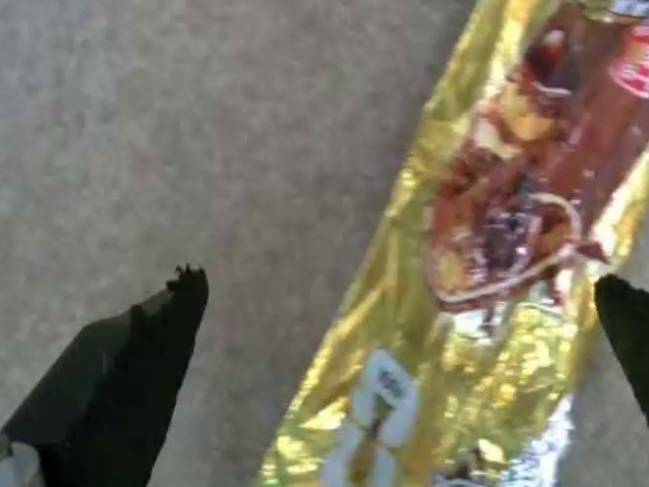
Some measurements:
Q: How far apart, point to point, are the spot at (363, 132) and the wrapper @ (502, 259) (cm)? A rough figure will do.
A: Roughly 5 cm.
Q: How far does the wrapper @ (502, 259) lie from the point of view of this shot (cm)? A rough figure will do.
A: Roughly 13 cm.
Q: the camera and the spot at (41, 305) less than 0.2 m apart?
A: Yes.
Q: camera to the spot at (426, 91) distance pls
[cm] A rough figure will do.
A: Roughly 15 cm.
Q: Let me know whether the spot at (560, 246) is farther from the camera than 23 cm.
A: No.
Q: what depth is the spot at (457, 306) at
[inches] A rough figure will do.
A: Roughly 5 in.
